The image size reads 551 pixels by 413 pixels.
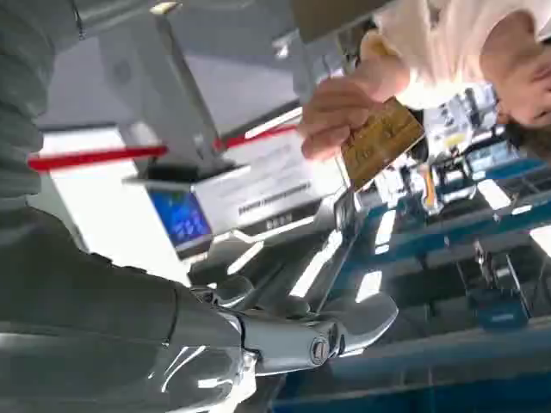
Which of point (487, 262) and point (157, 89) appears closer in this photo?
point (157, 89)

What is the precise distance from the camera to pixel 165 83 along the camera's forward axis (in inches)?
60.91

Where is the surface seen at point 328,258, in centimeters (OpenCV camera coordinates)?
(73.3, 71.9, 510.0)

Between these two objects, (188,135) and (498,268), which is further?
(498,268)

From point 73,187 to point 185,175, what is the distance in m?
2.204

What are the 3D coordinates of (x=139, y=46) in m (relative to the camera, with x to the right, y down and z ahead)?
(-0.539, -0.637, 1.508)

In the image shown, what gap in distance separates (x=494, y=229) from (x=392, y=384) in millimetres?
2362

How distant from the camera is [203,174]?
1495 mm

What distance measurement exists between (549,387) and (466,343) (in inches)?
21.22

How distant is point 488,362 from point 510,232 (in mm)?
2161

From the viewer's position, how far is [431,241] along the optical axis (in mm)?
4255

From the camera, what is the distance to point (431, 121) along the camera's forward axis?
1.942 meters

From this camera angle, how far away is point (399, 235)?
4.636 metres

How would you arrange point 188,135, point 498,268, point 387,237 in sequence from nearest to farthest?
point 188,135 → point 498,268 → point 387,237

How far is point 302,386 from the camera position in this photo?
282.8cm

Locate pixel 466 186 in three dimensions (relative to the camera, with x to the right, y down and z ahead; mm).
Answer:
(1069, -113, 2029)

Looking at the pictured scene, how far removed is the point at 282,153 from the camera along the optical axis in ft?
20.025

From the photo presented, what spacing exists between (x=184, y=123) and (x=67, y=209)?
2085mm

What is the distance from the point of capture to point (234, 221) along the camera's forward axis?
6167 mm

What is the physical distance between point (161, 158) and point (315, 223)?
4330 mm

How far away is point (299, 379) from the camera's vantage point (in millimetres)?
2885

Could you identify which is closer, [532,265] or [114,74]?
[114,74]

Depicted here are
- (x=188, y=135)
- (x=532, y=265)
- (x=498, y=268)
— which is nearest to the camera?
(x=188, y=135)
